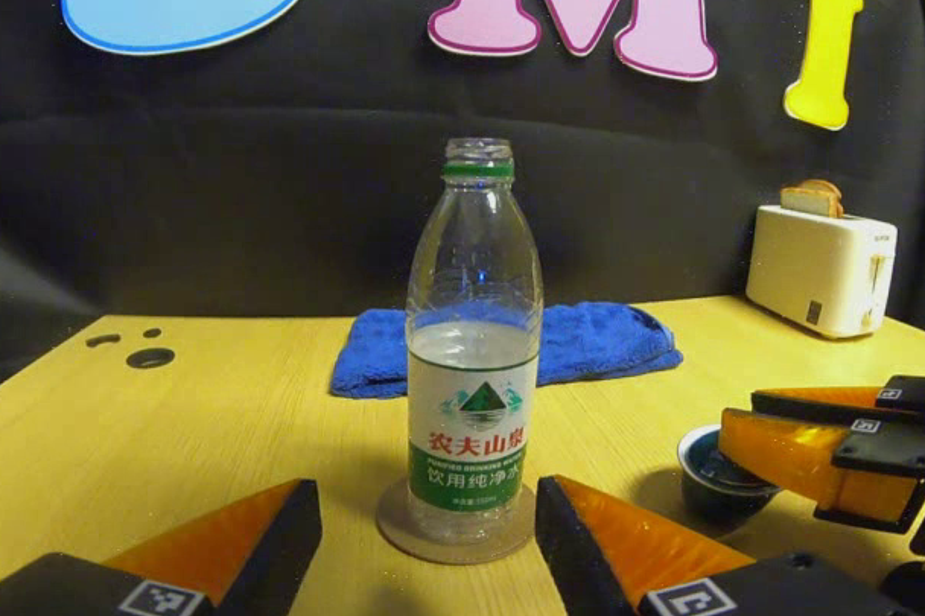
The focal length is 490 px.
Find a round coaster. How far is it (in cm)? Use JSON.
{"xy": [391, 510], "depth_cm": 25.0}
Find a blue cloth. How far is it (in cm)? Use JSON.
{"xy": [607, 342], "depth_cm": 44.8}
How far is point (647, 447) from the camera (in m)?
0.303
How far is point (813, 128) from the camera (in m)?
0.498
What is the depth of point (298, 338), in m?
0.519
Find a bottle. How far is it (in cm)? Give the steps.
Location: (472, 279)
Edge pixels: (408, 347), (539, 347)
Span in pixels = 539 - 408 = 131 px
Physical span ≈ 5.6 cm
Depth = focal length × physical span / span in pixels = 490 × 5.6 / 131 = 20.9 cm
